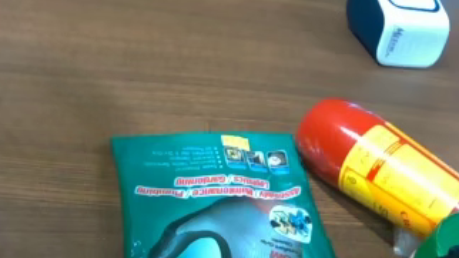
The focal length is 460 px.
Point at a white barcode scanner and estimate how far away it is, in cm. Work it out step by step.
Pixel: (396, 13)
Endpoints: (347, 4), (448, 21)
Apparent size = sqrt((448 - 347)^2 + (21 - 4)^2) = 102 px
True size: about 12.0 cm
Distance from the camera = focal length * true size / apparent size = 460 * 12.0 / 102 = 54.1 cm
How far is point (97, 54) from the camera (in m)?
0.432
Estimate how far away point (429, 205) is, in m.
0.282
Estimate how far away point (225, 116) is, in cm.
39.9
